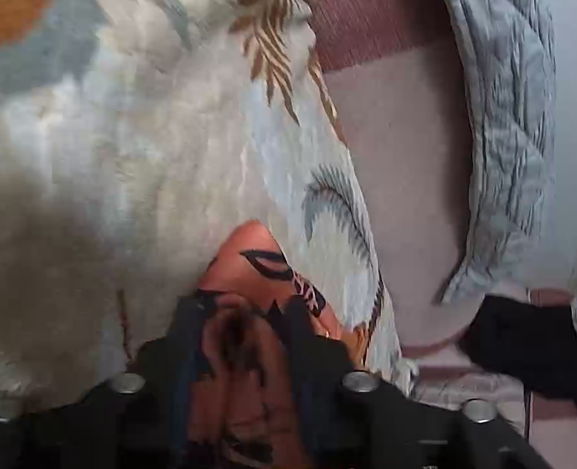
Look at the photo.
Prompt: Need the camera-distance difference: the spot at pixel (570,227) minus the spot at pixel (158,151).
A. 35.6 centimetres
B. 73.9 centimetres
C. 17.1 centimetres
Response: B

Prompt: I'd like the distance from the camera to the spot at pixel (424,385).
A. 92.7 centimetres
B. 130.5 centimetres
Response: A

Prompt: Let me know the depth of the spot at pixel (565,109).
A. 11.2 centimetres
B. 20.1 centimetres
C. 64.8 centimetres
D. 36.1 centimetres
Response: C

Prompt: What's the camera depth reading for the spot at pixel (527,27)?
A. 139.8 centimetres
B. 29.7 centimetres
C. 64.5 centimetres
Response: B

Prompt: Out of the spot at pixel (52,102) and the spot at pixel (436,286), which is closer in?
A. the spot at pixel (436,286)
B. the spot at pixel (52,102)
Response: B

